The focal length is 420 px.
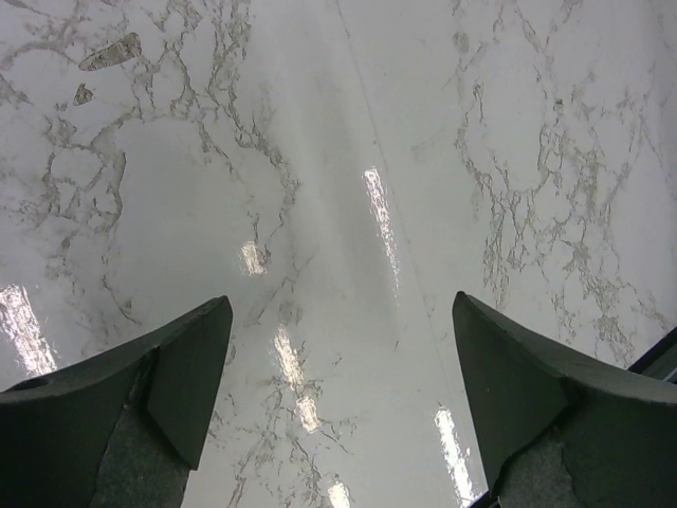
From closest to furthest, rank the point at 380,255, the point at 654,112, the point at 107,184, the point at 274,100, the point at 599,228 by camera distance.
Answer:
the point at 107,184 < the point at 274,100 < the point at 380,255 < the point at 599,228 < the point at 654,112

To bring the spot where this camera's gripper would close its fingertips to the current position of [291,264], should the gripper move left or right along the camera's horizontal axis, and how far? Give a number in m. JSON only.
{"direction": "left", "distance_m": 0.025}

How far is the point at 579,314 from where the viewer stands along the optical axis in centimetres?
31.6

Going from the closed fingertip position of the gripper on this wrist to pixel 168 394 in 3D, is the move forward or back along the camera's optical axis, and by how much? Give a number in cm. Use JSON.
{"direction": "back", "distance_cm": 5.2}

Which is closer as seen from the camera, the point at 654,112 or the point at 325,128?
the point at 325,128

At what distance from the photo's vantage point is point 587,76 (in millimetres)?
315

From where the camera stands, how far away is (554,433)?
7.8cm

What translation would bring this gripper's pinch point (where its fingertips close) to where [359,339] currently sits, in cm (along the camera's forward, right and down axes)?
(7.5, 0.9, 2.6)

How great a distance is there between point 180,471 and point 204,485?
0.099 meters

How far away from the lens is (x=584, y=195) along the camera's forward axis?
316mm

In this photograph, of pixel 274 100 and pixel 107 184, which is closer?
pixel 107 184

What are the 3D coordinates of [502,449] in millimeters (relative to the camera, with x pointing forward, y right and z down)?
(104, 40, 49)

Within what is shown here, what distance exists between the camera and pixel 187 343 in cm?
10.9

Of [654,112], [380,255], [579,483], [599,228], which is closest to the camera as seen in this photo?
[579,483]

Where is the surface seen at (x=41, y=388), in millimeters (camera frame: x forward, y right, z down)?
(70, -52, 23)

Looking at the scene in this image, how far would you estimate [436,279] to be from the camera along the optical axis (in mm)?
248

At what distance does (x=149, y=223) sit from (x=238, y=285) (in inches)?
1.83

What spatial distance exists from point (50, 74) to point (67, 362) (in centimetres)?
11.2

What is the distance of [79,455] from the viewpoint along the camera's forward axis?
65mm

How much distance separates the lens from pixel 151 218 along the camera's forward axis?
0.175 meters

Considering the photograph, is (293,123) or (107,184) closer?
(107,184)

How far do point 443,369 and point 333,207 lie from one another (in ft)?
0.396

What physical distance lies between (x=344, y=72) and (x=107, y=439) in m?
0.197

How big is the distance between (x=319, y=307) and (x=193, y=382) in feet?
0.344

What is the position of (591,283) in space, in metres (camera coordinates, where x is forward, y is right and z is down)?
(0.322, 0.194, 0.021)

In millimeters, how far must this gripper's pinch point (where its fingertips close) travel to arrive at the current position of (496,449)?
67

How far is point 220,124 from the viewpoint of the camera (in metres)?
0.188
